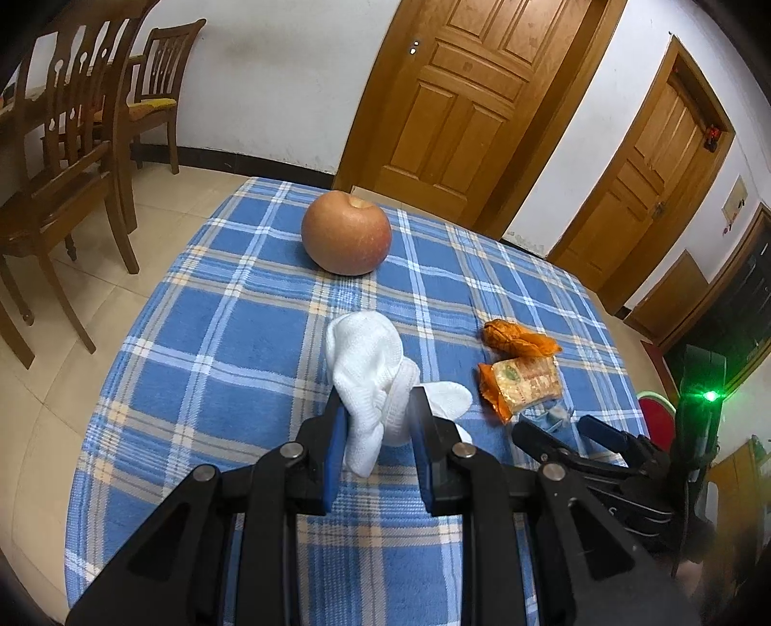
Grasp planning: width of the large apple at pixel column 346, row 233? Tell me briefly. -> About 7.6 centimeters.
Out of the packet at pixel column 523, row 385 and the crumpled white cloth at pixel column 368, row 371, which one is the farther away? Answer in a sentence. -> That would be the packet.
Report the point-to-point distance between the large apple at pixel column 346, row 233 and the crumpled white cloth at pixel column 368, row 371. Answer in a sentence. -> I get 13.1 centimeters.
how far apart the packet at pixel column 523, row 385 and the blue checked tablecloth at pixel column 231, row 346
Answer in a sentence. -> They're about 21.0 centimeters apart.
